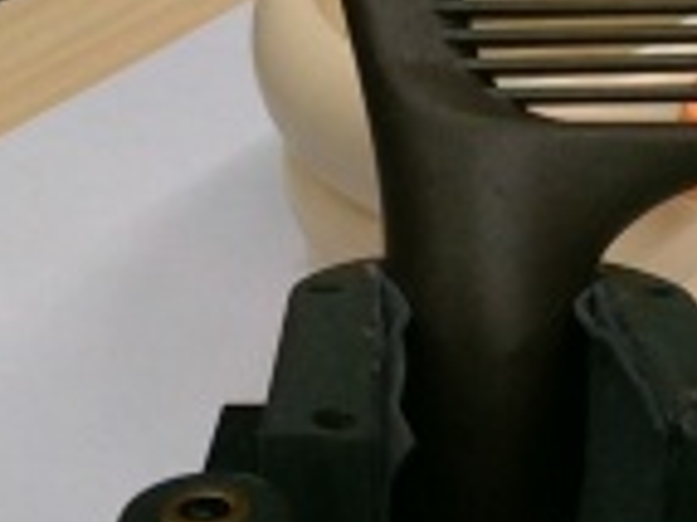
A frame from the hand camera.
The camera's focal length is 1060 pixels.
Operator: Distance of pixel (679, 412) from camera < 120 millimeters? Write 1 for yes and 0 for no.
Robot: 1
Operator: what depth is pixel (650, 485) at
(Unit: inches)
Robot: 3.1 inches
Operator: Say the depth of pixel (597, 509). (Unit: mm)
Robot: 91 millimeters
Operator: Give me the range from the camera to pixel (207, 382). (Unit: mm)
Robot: 268 millimeters
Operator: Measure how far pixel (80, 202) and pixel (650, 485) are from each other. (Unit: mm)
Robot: 265 millimeters
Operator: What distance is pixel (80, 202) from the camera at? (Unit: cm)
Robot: 32.0 centimeters
